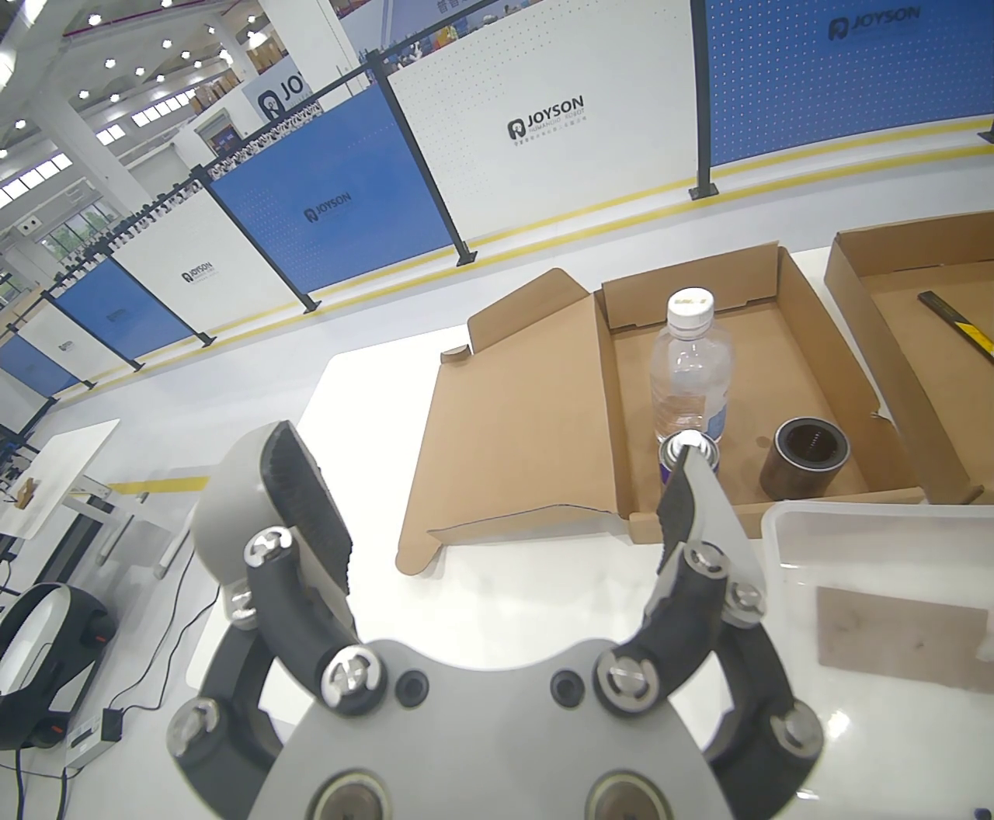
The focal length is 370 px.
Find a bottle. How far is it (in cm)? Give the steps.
Location: (692, 363)
Endpoints: (651, 364), (733, 364)
Apparent size = 733 - 651 = 82 px
Real size ≈ 6.1 cm
Distance from the camera = focal length * real size / apparent size = 370 * 6.1 / 82 = 27.5 cm
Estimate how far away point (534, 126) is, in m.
1.936
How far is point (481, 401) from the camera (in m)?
0.507
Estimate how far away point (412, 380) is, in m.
0.631
